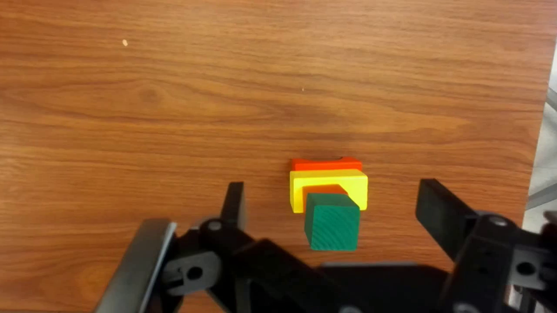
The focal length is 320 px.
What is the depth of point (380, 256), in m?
0.35
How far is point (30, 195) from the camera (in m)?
0.33
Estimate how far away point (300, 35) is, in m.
0.31
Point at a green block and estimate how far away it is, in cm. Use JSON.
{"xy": [331, 226], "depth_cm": 22.0}
